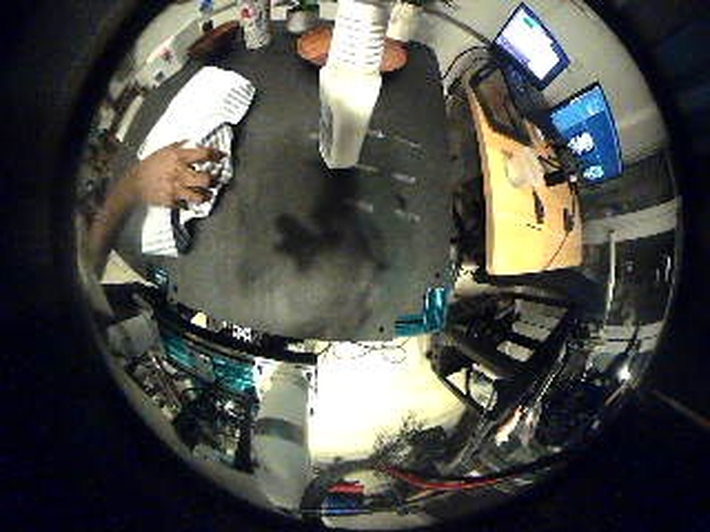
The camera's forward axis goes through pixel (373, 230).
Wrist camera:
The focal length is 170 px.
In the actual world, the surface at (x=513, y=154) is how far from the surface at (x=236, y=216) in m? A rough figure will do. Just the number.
0.76
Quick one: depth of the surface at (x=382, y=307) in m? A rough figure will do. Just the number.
0.25
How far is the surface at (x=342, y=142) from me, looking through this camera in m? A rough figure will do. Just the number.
0.17
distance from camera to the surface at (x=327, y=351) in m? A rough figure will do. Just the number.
0.92
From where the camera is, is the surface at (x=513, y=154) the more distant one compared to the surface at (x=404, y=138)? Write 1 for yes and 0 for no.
1
